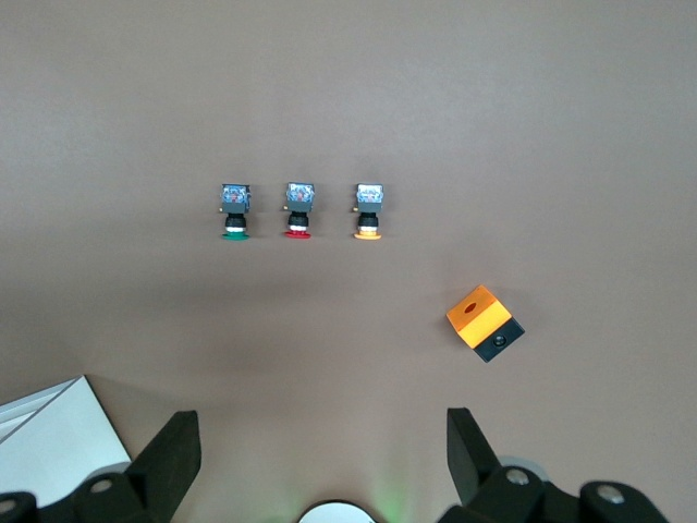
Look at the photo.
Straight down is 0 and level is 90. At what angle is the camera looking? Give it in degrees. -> 14
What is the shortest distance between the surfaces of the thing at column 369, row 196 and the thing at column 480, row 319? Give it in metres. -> 0.15
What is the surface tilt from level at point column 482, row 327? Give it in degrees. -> 6
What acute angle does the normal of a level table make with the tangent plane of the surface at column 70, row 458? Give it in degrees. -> 5
